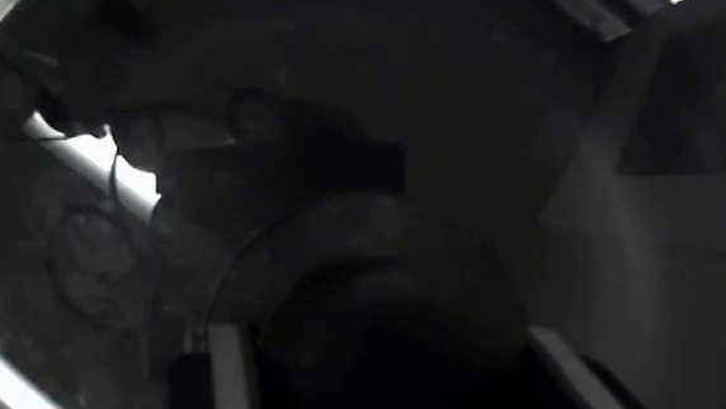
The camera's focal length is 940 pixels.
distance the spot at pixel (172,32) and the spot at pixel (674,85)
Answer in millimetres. ~107 millimetres
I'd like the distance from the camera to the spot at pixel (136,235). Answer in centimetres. The camera is 19.6 centimetres from the spot at pixel (136,235).
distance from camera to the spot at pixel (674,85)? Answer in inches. It's about 8.5 inches away.
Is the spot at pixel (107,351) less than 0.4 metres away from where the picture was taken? Yes.
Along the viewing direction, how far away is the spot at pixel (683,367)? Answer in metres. It's roughly 0.223 metres from the lens.
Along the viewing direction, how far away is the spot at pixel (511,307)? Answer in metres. 0.162 metres from the camera.
